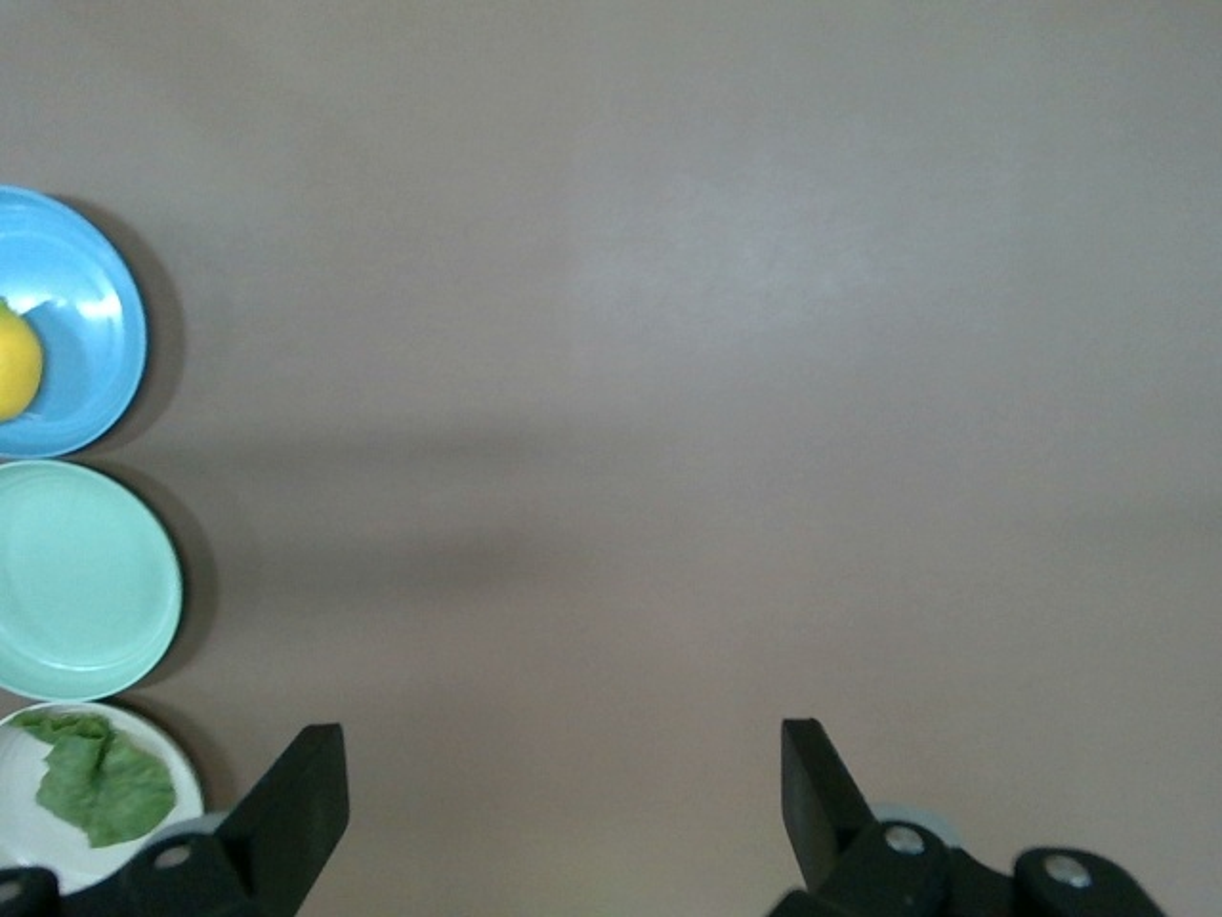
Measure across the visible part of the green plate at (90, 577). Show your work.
True size ~ 18.7 cm
Edges: (90, 470), (90, 698)
Size in pixels = 698 - 470 = 228 px
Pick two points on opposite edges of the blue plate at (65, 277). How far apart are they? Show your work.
True size ~ 17.7 cm
Edges: (73, 211), (73, 449)
Size in pixels = 449 - 211 = 238 px
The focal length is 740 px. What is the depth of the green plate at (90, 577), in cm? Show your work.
Distance from the camera = focal length * true size / size in pixels = 740 * 18.7 / 228 = 60.7 cm
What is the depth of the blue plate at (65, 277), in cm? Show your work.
Distance from the camera = focal length * true size / size in pixels = 740 * 17.7 / 238 = 55.0 cm
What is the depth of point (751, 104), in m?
0.532
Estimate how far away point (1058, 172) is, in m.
0.539
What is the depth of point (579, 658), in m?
0.607
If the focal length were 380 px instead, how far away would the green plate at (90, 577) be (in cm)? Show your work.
Distance from the camera = focal length * true size / size in pixels = 380 * 18.7 / 228 = 31.2 cm
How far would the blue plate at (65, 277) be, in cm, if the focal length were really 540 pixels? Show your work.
Distance from the camera = focal length * true size / size in pixels = 540 * 17.7 / 238 = 40.2 cm
